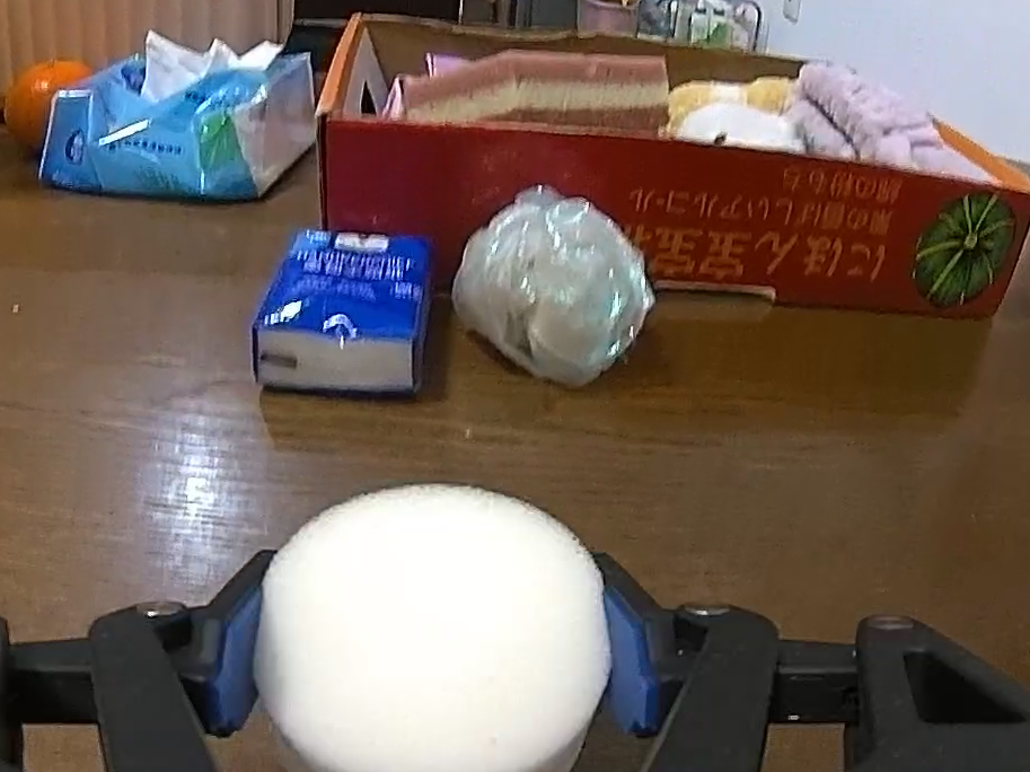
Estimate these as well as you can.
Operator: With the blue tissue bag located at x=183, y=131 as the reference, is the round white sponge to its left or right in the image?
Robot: right
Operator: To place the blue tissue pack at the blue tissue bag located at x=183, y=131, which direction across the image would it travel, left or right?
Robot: left
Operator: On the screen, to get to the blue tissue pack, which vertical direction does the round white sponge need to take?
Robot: up
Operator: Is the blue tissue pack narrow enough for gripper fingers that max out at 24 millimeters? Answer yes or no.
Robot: no
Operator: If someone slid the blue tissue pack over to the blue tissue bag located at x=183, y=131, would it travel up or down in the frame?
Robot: up
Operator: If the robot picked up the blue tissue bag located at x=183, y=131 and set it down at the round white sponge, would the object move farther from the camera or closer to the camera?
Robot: closer
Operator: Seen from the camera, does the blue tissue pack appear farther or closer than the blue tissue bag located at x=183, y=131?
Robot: closer
